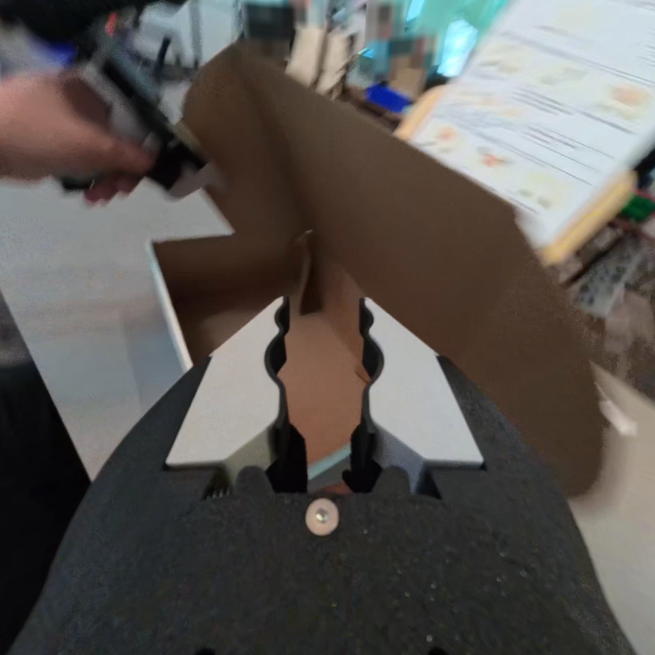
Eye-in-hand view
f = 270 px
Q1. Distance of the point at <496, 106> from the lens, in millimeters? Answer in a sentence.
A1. The point at <496, 106> appears at a camera distance of 424 millimeters.

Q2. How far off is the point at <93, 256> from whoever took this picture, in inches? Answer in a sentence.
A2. Seen from the camera, the point at <93, 256> lies at a depth of 16.7 inches.

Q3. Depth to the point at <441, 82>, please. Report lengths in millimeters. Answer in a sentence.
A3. The range from the camera to the point at <441, 82> is 2862 millimeters.

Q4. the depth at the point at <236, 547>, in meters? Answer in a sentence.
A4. Seen from the camera, the point at <236, 547> lies at a depth of 0.046 meters.

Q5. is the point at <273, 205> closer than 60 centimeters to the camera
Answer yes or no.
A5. yes

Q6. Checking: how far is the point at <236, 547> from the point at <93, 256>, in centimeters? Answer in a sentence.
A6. The segment joining the point at <236, 547> and the point at <93, 256> has a length of 53.2 centimeters.

